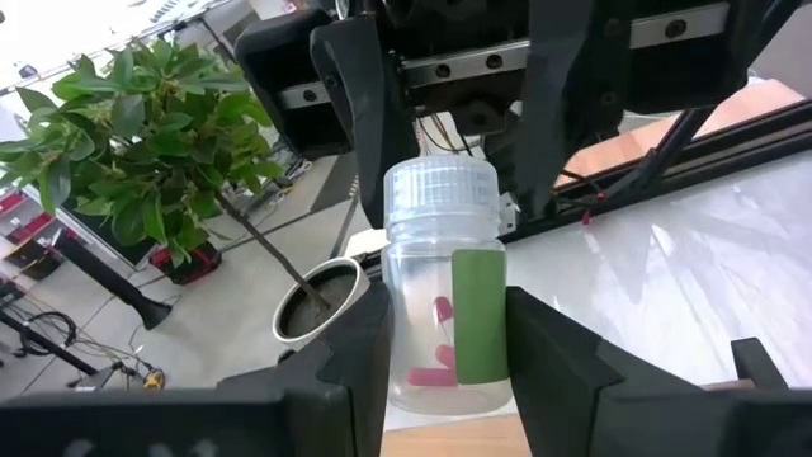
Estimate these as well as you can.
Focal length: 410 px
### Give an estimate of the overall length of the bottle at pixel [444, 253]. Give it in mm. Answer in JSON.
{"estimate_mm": 64}

